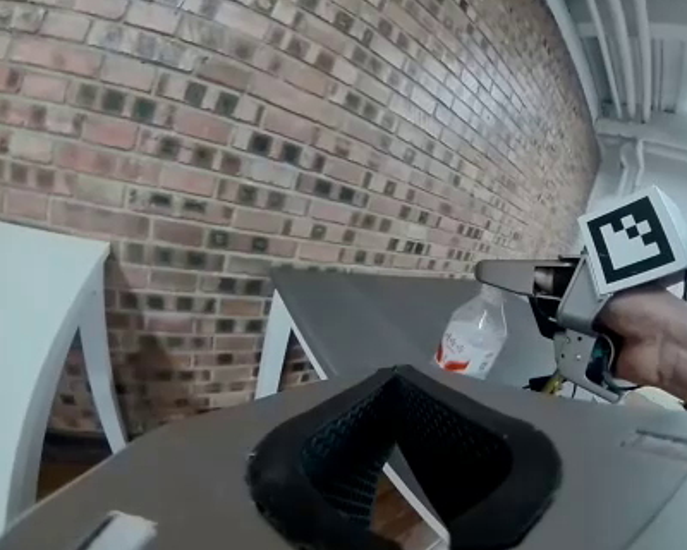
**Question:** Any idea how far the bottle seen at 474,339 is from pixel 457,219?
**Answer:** 840 mm.

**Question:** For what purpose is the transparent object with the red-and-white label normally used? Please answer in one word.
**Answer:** Drinking

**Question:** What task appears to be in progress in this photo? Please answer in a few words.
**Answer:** Grasping a bottle with a gripper

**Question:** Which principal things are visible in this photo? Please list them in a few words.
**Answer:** Brick wall, tables, bottle, grippers, hand, square marker

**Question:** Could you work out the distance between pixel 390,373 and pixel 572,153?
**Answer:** 2330 mm.

